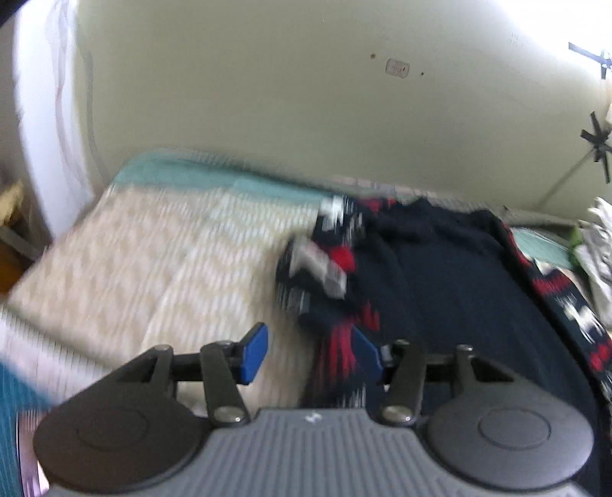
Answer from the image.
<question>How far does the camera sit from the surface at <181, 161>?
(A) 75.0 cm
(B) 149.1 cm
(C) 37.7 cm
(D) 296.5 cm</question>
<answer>C</answer>
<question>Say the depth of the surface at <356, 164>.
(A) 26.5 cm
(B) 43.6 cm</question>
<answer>B</answer>
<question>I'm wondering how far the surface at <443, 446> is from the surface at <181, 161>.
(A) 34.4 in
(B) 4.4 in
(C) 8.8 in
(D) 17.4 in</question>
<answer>D</answer>
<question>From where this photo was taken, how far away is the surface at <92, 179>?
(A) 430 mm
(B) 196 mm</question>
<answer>A</answer>
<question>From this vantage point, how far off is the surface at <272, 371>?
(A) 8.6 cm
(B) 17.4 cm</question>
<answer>B</answer>
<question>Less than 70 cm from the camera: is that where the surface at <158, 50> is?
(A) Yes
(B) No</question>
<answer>A</answer>
